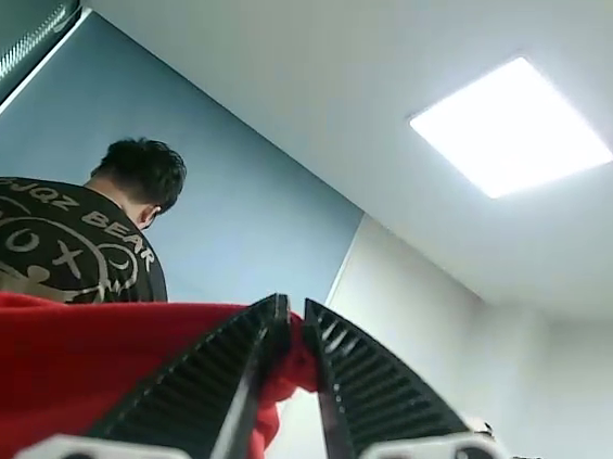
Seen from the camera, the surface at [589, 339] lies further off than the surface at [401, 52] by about 0.90m.
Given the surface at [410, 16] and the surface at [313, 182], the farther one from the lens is the surface at [313, 182].
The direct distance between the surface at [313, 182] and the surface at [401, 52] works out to 0.93m.
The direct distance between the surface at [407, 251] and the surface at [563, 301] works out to 0.76m.
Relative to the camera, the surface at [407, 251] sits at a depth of 2.50m.
